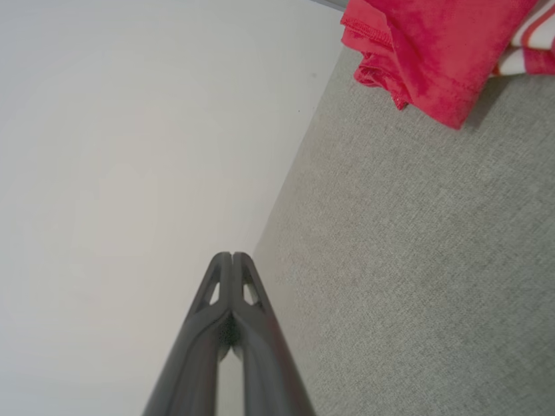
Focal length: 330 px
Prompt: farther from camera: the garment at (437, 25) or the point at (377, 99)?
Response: the point at (377, 99)

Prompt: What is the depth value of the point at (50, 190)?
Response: approximately 0.568m

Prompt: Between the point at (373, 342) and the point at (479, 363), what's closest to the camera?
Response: the point at (479, 363)

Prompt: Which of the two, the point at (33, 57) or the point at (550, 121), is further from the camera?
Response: the point at (33, 57)

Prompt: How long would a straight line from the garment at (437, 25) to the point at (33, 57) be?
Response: approximately 0.555m

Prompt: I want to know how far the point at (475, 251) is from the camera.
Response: approximately 0.167m

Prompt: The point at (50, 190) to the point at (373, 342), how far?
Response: approximately 0.613m

